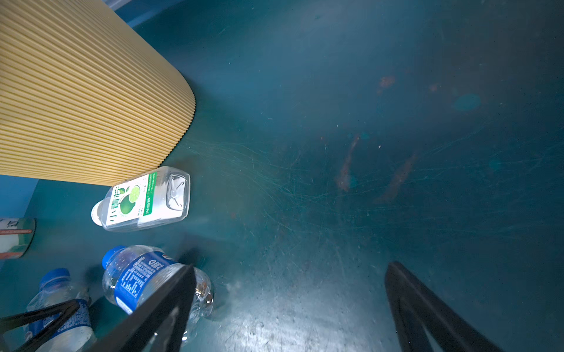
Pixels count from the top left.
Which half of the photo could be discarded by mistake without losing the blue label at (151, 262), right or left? right
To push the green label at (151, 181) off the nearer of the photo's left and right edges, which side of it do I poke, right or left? right
